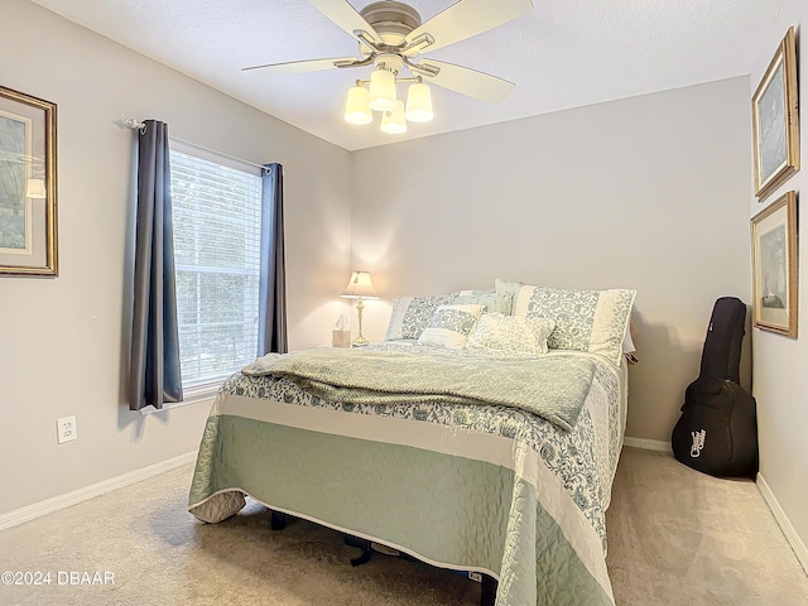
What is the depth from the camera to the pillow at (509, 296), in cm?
319.1
